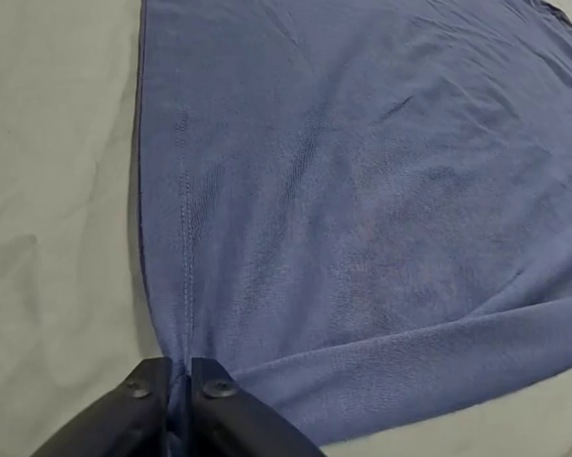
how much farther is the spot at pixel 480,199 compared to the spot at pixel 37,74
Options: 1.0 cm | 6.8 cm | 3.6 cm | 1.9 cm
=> 6.8 cm
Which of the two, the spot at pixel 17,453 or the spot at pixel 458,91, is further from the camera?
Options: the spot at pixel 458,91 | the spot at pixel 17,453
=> the spot at pixel 458,91
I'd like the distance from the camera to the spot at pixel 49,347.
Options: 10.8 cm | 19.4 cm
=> 10.8 cm
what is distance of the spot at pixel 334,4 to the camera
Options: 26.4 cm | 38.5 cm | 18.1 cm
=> 26.4 cm
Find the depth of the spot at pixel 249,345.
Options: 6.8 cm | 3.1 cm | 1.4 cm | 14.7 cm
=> 14.7 cm
